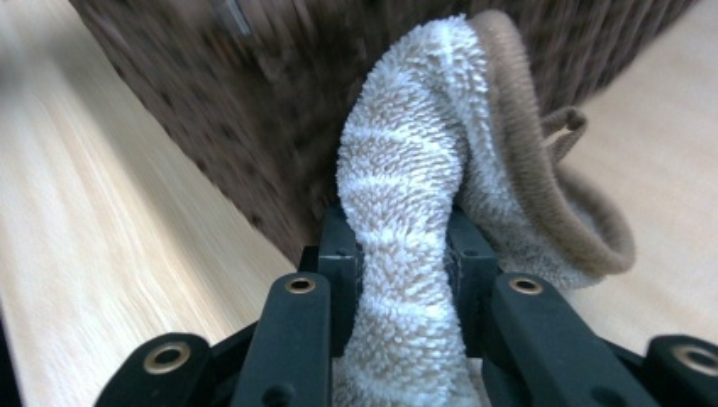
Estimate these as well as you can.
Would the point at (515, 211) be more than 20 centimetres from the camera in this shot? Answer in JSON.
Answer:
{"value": false}
